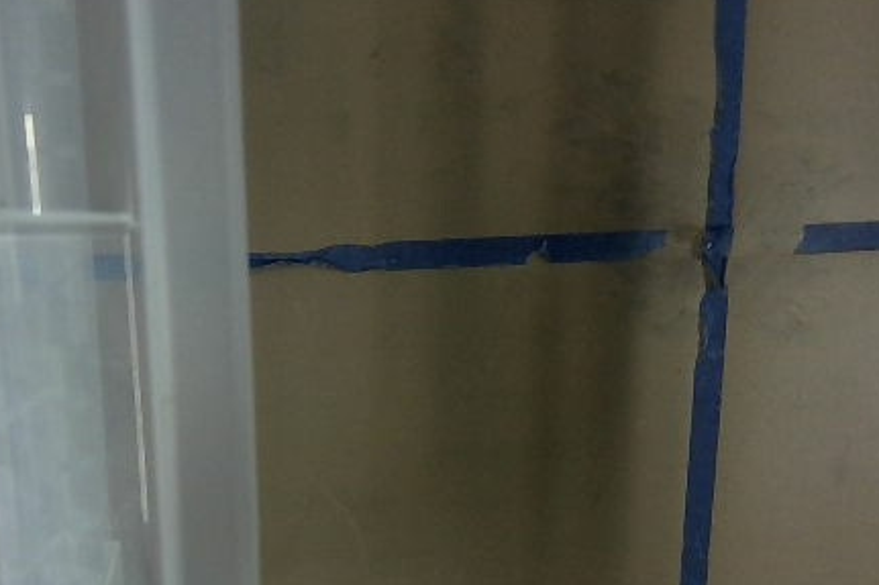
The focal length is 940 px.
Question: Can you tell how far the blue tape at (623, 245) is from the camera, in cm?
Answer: 31.8

